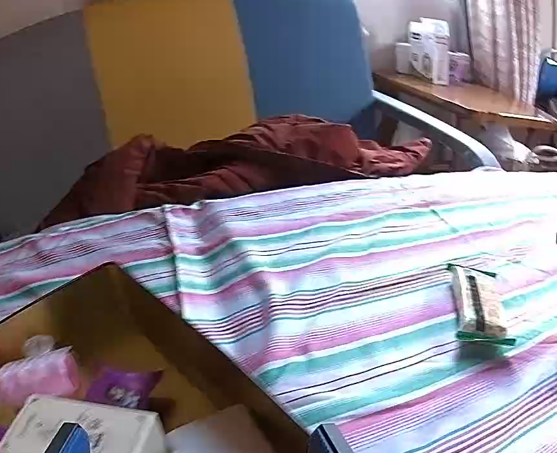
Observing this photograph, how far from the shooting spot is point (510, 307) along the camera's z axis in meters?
0.364

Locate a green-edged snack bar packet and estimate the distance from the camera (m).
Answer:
[478, 301], 0.337 m

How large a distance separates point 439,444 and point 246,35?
100.3cm

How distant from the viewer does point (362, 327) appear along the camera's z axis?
0.332 metres

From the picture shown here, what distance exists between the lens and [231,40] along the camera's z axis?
0.962 metres

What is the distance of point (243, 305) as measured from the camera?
356mm

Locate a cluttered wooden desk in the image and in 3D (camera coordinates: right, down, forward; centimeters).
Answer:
(490, 104), at (70.1, -43.1, 112.7)

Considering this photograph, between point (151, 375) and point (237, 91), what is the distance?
876 mm

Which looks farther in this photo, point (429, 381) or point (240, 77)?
point (240, 77)

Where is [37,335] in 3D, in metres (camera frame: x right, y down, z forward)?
(-0.205, 0.087, 0.284)

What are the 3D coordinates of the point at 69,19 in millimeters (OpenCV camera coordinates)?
(-491, -580, 834)

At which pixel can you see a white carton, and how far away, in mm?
[103, 452], 171 mm

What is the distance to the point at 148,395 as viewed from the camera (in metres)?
0.245

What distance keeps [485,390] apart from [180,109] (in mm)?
913

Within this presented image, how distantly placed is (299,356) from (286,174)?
1.287 ft

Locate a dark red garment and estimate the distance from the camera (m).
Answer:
(245, 162), 0.653 m

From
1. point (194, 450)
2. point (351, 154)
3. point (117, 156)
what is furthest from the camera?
point (351, 154)

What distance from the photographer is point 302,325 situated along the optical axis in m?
0.331

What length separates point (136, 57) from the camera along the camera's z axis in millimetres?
898

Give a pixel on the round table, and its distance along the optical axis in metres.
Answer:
(335, 272), 0.398 metres

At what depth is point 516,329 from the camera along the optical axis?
33.5cm

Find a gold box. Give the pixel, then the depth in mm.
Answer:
(141, 296), 304 mm

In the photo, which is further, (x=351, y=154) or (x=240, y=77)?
(x=240, y=77)
